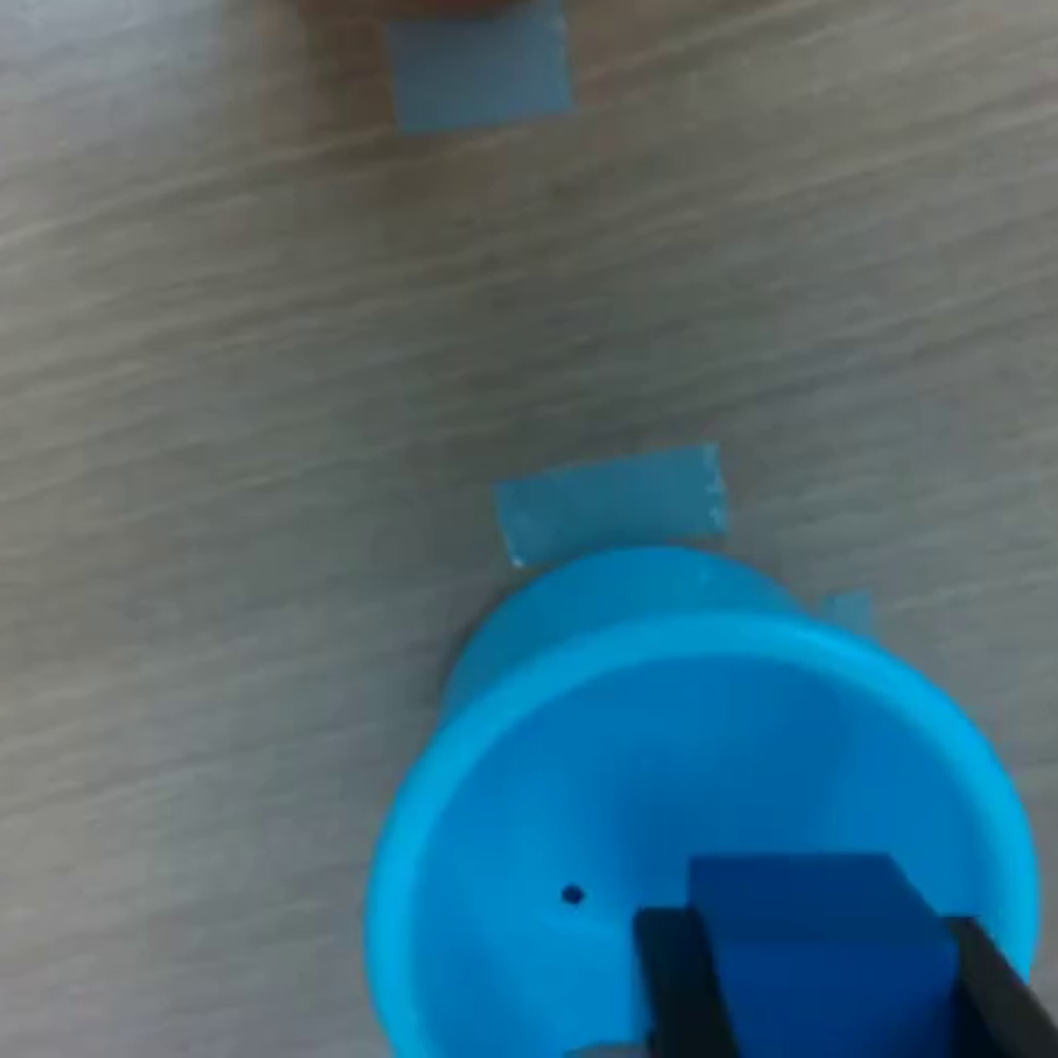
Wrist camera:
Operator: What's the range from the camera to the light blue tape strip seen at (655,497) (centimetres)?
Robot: From the lens, the light blue tape strip seen at (655,497) is about 26.1 centimetres away.
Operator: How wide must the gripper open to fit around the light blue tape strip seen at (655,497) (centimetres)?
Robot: A gripper closing on the light blue tape strip seen at (655,497) needs an opening of about 1.7 centimetres.
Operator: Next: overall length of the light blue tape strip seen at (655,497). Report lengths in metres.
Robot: In the real world, the longest dimension of the light blue tape strip seen at (655,497) is about 0.044 metres.
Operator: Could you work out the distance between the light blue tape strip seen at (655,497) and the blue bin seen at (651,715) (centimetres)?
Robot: The distance separating the light blue tape strip seen at (655,497) and the blue bin seen at (651,715) is roughly 4.4 centimetres.
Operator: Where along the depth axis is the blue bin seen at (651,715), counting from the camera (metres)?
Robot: In camera coordinates, the blue bin seen at (651,715) has a depth of 0.268 metres.
